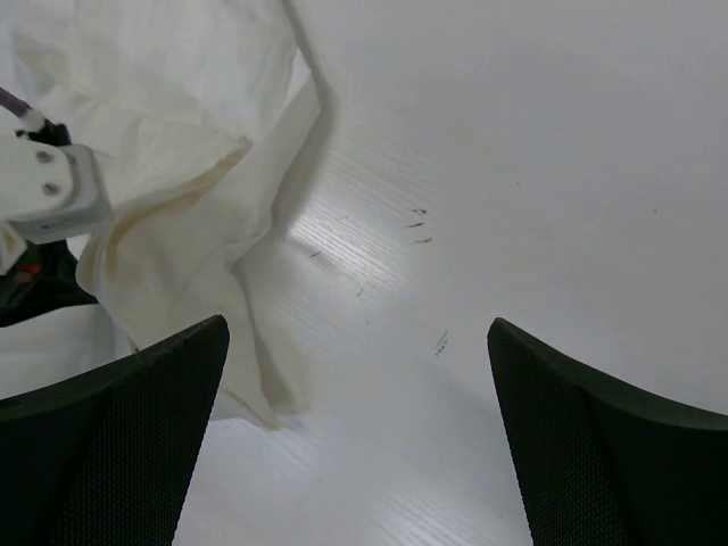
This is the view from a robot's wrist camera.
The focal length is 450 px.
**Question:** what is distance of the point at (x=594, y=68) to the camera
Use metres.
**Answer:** 0.317 metres.

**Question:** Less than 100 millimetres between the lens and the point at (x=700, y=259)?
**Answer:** No.

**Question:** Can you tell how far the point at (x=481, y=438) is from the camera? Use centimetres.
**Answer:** 30.7 centimetres.

